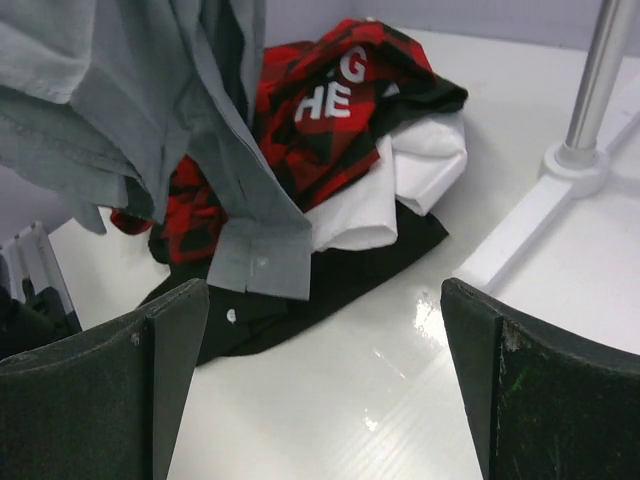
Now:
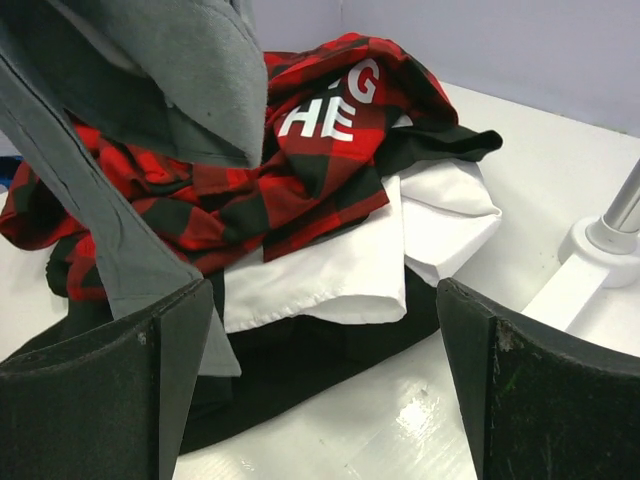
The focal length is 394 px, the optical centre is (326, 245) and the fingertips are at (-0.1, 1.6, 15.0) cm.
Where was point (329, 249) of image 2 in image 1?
[341, 198]
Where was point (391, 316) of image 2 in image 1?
[389, 240]
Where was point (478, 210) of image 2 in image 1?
[450, 152]
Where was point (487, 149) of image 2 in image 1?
[458, 101]
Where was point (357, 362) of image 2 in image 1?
[374, 277]
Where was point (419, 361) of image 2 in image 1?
[421, 272]
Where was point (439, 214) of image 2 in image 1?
[422, 160]
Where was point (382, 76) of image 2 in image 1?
[369, 56]
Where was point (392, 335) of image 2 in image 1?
[396, 255]
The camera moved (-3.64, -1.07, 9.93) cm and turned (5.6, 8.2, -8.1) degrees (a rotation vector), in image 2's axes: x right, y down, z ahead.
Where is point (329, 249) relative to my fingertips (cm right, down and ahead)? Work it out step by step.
In image 1: (341, 198)
Lens distortion: small
Corrected for the turn = (341, 198) rotated by (-5.6, -8.2, 8.1) degrees = (288, 235)
Disparity in x = 288 - 329 = -41 px
Pixels from centre = 288 - 326 = -38 px
Depth = (focal length * move right - pixels from centre * move ahead) / disparity = (394 * (-3.64) - (-38) * 9.93) / (-41) = (-1434.16 - (-377.34)) / (-41) = -1056.82 / (-41) = 25.8 cm
Right of the camera = (x - centre x) * depth / focal length = (329 - 326) * 25.8 / 394 = 0.2 cm
Down from the camera = (y - centre y) * depth / focal length = (249 - 245) * 25.8 / 394 = 0.3 cm
From the fingertips = (right, down, depth) - fingertips = (0.2, 0.3, 25.8) - (-0.1, 1.6, 15.0) = (0.3, -1.3, 10.8) cm
Between the fingers? no
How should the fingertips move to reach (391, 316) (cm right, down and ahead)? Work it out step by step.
In image 1: (389, 240)
Lens distortion: small
Corrected for the turn = (389, 240) rotated by (-5.6, -8.2, 8.1) degrees = (330, 283)
Disparity in x = 330 - 391 = -61 px
Pixels from centre = 330 - 326 = 4 px
Depth = (focal length * move right - pixels from centre * move ahead) / disparity = (394 * (-3.64) - 4 * 9.93) / (-61) = (-1434.16 - 39.72) / (-61) = -1473.88 / (-61) = 24.2 cm
Right of the camera = (x - centre x) * depth / focal length = (391 - 326) * 24.2 / 394 = 4.0 cm
Down from the camera = (y - centre y) * depth / focal length = (316 - 245) * 24.2 / 394 = 4.4 cm
From the fingertips = (right, down, depth) - fingertips = (4.0, 4.4, 24.2) - (-0.1, 1.6, 15.0) = (4.1, 2.8, 9.2) cm
Between the fingers? no
